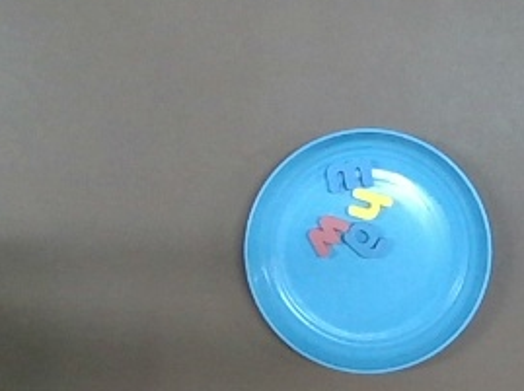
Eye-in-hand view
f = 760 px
Prompt: Which way, right or left, should the blue plate at pixel (369, 240) be shifted to be centred horizontally in the image?
Response: left

Prompt: Does the blue plate at pixel (369, 240) span less than 42 cm in width? Write 1 for yes and 0 for no.
Response: 1

